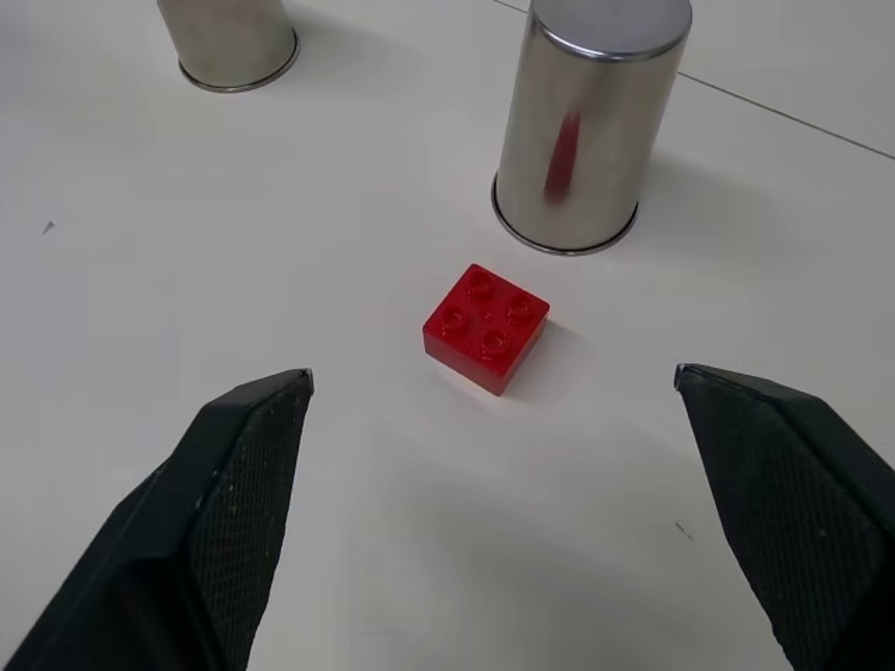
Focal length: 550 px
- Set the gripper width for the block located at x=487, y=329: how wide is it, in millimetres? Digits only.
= 34
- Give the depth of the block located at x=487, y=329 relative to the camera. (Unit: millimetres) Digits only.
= 183
